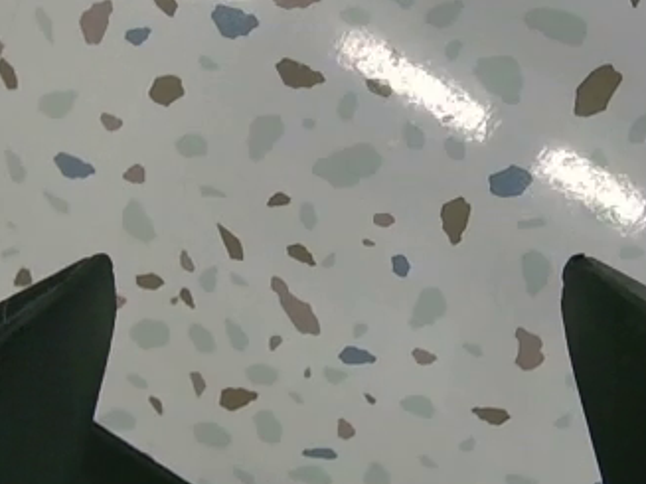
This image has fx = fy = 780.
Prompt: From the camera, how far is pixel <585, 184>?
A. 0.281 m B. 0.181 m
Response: A

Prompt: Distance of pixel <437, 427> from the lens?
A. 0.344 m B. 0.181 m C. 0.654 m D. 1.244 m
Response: A

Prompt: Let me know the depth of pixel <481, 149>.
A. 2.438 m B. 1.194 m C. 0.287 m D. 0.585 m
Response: C

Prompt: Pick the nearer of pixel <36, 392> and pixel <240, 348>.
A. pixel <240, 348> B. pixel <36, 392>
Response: B

